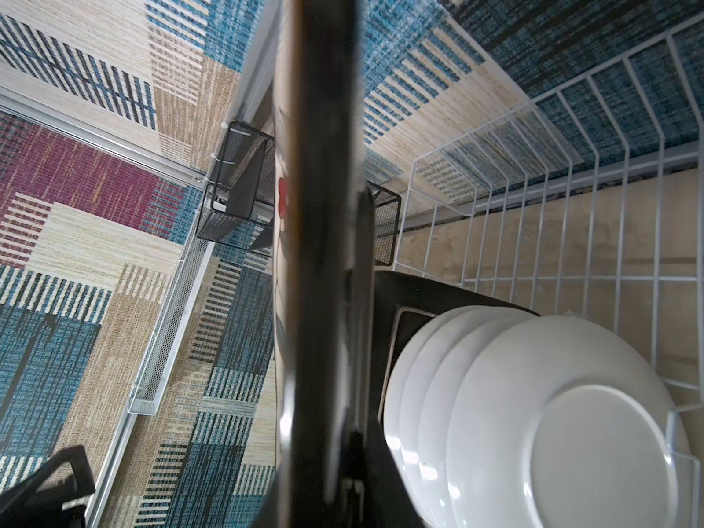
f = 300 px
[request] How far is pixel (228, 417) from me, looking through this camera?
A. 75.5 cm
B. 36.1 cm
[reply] A
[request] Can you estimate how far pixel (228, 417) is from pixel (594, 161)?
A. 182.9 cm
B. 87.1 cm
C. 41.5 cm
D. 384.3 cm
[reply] B
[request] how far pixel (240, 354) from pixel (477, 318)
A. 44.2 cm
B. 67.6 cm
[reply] B
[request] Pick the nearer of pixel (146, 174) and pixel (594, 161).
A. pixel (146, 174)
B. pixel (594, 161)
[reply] B
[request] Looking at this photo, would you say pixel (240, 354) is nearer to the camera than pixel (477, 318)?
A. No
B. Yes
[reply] A
